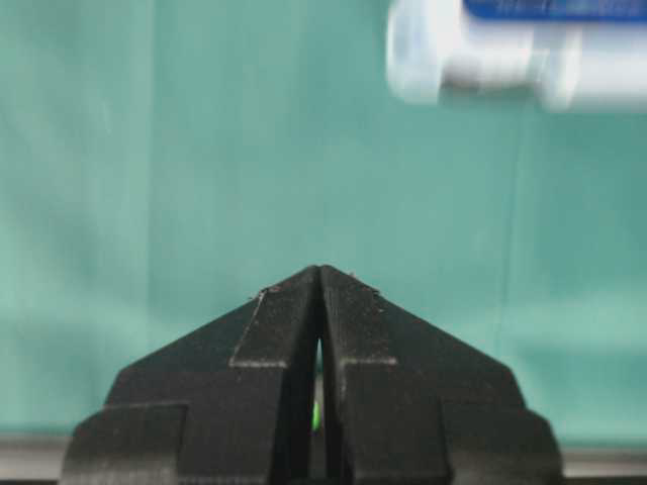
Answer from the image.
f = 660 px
| additional distance point (483, 350) beyond point (375, 395) (cm) | 37.2 |
| camera range to the case at (485, 61) (cm) | 40.5 |
| depth diff point (498, 148) - point (190, 344) (cm) | 32.6 |
| farther target (point (604, 169), point (158, 358)) | point (604, 169) |
